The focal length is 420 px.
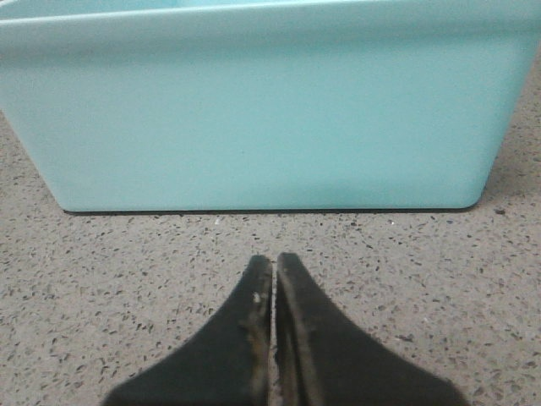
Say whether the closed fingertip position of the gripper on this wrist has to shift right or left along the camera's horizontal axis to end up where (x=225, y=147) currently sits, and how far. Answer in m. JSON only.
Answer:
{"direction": "left", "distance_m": 0.021}

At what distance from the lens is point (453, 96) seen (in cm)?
16.9

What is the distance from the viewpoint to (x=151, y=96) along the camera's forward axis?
0.179 m

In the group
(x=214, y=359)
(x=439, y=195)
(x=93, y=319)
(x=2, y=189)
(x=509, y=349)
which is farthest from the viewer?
(x=2, y=189)

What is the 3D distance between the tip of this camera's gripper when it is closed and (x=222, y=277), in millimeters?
75

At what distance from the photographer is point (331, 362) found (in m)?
0.062

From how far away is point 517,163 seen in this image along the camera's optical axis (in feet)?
0.806

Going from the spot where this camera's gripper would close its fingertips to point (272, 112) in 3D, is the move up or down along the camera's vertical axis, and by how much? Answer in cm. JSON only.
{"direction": "up", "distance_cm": 6.5}

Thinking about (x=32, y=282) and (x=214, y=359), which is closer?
(x=214, y=359)

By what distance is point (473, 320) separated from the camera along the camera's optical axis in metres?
0.162

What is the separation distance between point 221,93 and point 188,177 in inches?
1.97

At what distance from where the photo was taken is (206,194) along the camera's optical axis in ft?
0.699

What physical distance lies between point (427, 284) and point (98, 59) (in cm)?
16.5

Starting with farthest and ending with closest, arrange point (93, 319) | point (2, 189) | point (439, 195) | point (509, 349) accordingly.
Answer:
point (2, 189) > point (439, 195) > point (93, 319) > point (509, 349)

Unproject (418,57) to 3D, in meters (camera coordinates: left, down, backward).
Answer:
(-0.056, -0.049, -0.160)

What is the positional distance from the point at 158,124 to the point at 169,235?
0.191 feet

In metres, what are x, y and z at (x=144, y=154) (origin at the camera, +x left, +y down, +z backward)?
(0.060, -0.015, -0.199)

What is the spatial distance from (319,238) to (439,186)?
2.44 inches

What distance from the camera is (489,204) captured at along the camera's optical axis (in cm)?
21.7

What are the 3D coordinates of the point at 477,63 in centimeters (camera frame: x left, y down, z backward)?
(-7.8, -4.7, -16.0)

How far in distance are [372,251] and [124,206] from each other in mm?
130

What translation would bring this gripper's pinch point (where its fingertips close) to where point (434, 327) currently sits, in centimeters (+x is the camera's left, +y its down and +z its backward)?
(-6.3, 2.1, -4.5)

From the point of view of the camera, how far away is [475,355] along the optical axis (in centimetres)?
15.1

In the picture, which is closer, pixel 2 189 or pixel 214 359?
pixel 214 359

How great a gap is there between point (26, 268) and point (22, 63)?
95 mm

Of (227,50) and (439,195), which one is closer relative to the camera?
(227,50)

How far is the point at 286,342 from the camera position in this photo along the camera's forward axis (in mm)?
86
